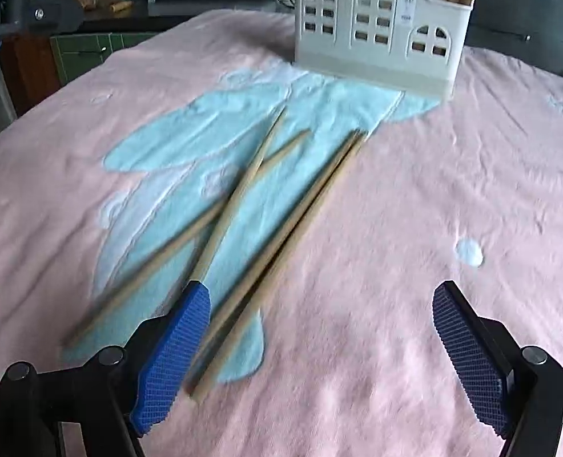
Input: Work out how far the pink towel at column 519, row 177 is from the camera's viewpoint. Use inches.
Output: Roughly 9.4in from the viewpoint.
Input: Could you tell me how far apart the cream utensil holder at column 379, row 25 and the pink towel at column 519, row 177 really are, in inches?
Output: That's roughly 8.0in.
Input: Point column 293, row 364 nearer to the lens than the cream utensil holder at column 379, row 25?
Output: yes
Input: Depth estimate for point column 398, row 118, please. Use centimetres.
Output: Depth: 30.1cm.
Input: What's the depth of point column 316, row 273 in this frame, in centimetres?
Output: Roughly 19.4cm.
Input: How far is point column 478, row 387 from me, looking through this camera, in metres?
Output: Around 0.074m.
